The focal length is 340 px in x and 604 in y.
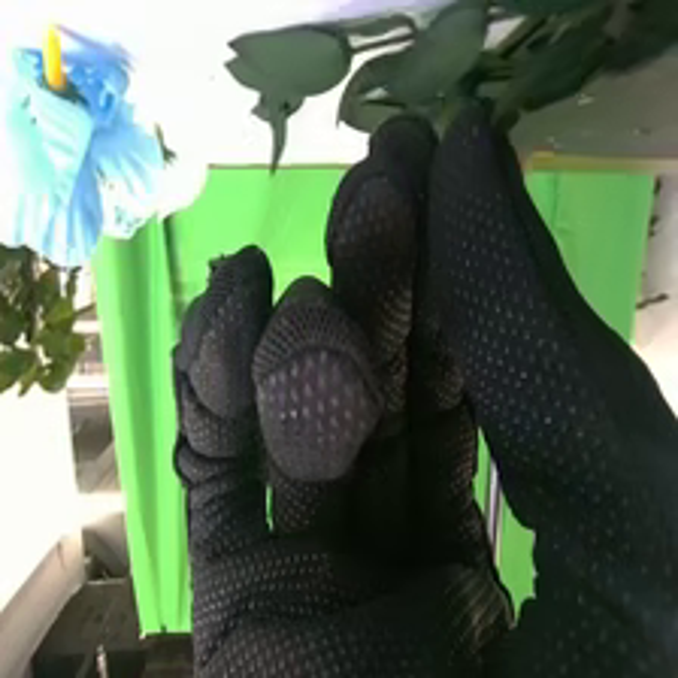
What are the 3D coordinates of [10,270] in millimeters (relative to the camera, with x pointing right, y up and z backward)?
(-2092, 232, -2141)

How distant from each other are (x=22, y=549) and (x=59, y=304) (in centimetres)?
110.9

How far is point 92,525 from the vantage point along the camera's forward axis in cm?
307.3

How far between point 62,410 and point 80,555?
2.464 feet

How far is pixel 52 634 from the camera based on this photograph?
101.18 inches

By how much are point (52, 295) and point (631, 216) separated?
319.7 centimetres

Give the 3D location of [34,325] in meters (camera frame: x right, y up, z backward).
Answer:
(-2.051, 0.041, -2.261)

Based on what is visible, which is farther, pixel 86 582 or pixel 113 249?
pixel 86 582

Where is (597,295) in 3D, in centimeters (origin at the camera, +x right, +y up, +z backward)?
(90.7, 8.2, -120.3)

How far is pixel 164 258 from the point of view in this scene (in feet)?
3.845

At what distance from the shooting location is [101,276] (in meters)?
1.157

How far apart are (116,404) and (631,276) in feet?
6.060

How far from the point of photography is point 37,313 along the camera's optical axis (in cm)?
227.3

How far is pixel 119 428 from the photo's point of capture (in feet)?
4.067

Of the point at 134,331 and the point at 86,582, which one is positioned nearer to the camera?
the point at 134,331

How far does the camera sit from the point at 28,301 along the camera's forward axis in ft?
7.321

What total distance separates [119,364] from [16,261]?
165.2 cm

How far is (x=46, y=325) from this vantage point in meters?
2.260

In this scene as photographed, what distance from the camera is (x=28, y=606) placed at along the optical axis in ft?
8.130

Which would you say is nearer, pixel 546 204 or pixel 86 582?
pixel 546 204

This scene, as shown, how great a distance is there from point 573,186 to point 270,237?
3.458 feet
